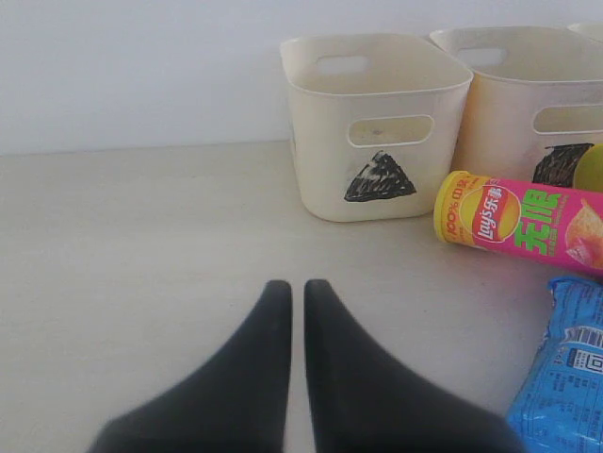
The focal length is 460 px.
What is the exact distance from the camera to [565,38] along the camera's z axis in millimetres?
576

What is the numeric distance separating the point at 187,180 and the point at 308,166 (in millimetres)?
196

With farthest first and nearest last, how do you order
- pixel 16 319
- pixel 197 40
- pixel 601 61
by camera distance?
pixel 197 40, pixel 601 61, pixel 16 319

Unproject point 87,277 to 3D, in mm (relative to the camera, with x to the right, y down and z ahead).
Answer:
(-195, 66, 428)

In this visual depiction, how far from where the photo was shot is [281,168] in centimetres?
61.3

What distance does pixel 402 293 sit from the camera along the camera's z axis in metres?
0.399

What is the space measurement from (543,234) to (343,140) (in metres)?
0.184

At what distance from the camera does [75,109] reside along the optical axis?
2.118ft

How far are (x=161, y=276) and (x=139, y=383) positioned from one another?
116mm

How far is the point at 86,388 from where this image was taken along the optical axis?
1.070 ft

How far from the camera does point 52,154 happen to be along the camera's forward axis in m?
0.671

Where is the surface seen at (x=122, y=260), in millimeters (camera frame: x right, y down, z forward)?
(-171, 53, 449)

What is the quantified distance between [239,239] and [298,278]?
0.289ft

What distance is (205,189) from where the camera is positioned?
57.0cm

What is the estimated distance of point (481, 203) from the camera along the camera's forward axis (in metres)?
0.370

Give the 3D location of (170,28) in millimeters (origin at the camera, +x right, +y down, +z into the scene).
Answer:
(-166, -226, 599)

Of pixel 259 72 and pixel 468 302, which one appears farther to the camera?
pixel 259 72

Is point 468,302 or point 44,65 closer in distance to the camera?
point 468,302

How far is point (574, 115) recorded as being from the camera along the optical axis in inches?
18.95

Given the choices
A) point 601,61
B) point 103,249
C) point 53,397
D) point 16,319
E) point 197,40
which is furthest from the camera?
point 197,40

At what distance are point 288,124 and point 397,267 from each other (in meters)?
0.329

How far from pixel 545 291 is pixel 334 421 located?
397 mm

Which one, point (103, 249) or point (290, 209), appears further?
point (290, 209)
